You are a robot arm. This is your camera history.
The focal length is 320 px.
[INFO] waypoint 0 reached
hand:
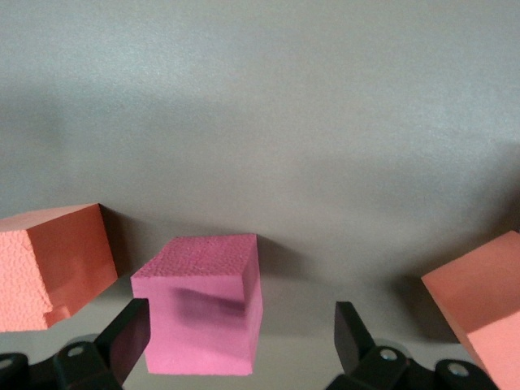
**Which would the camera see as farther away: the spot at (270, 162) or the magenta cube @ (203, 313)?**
the spot at (270, 162)

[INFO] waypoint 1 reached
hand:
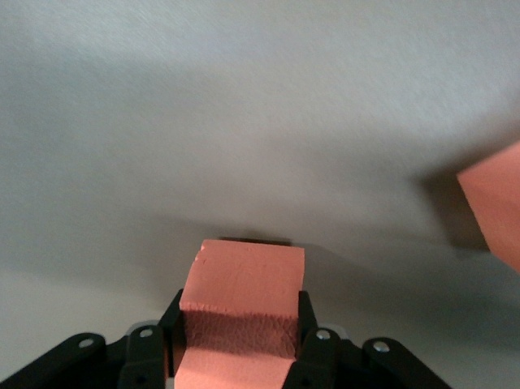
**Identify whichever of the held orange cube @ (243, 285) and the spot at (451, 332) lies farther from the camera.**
the spot at (451, 332)

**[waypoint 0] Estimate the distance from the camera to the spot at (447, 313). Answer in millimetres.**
175 mm

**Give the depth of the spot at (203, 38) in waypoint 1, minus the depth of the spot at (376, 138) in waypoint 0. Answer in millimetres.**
-25 mm

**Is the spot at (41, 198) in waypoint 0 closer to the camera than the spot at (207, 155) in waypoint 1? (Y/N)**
N

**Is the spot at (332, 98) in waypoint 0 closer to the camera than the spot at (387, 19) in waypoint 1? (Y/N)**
N

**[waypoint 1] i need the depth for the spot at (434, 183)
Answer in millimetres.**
184 mm

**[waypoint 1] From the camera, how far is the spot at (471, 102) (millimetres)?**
169 mm

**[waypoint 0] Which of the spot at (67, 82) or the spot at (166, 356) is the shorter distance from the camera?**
the spot at (166, 356)

